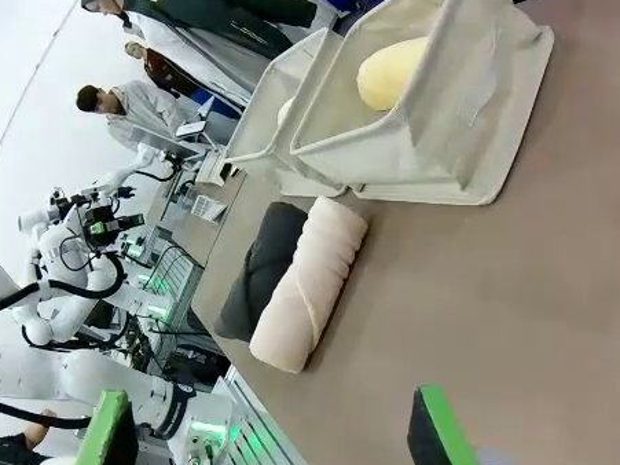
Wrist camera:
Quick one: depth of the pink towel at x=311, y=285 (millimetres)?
580
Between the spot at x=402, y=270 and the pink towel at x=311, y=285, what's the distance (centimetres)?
11.4
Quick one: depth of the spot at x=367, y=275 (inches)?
22.7
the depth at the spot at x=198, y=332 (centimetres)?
215.5
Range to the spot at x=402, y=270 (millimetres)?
524
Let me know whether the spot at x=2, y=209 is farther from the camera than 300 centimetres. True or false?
True
